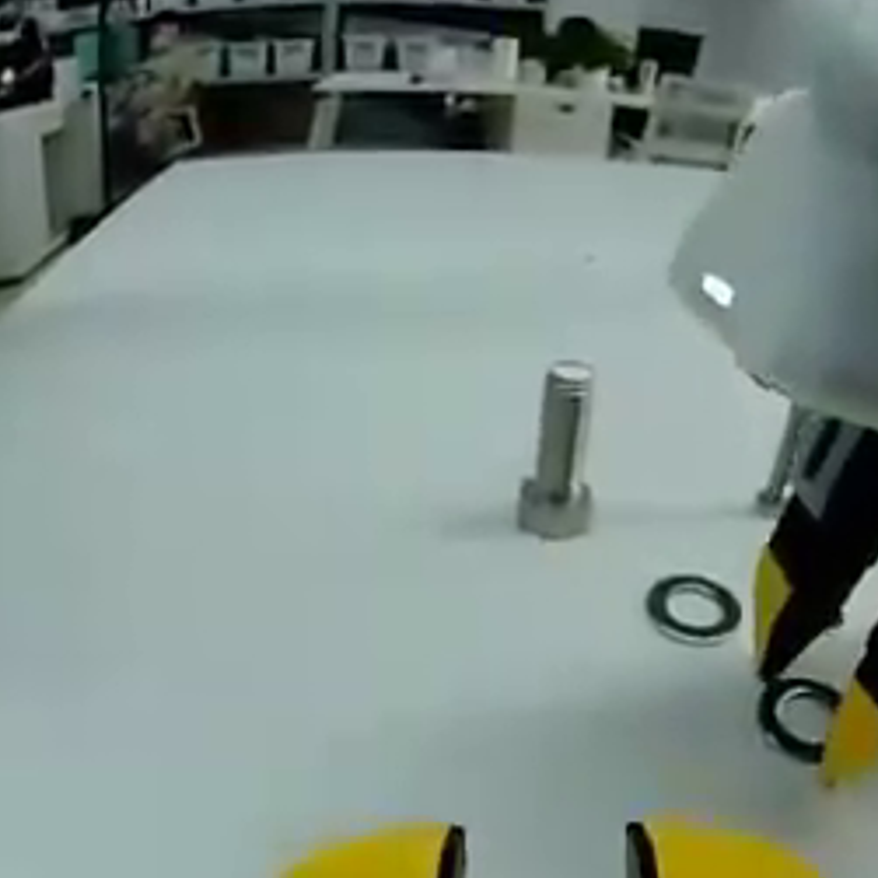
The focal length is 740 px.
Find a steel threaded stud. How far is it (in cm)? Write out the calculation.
Location: (561, 449)
Endpoints: (553, 537), (558, 362)
Span in the image = sqrt((558 - 553)**2 + (537 - 362)**2) = 175 px
Real span ~ 7.1 cm
Distance from the camera = focal length * real span / span in the image = 740 * 7.1 / 175 = 30.0 cm
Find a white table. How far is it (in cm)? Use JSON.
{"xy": [246, 522], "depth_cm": 28.9}
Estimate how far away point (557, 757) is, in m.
0.212
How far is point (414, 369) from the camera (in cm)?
41.4
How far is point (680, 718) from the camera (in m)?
0.228
